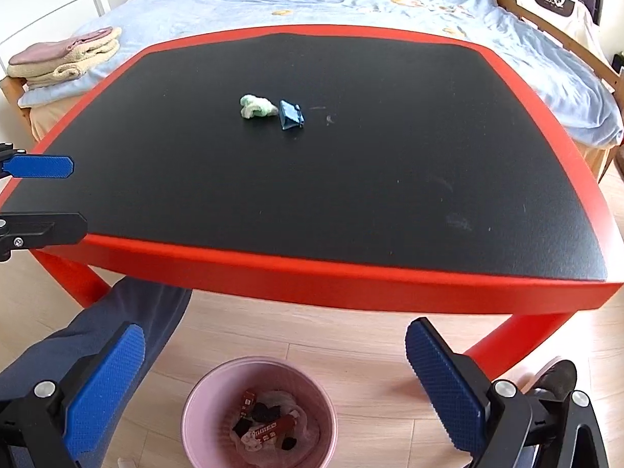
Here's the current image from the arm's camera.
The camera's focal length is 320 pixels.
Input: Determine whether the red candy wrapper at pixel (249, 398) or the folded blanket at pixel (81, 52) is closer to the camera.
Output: the red candy wrapper
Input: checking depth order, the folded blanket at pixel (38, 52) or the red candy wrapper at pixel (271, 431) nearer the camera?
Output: the red candy wrapper
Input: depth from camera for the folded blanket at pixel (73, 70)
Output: 68.1 cm
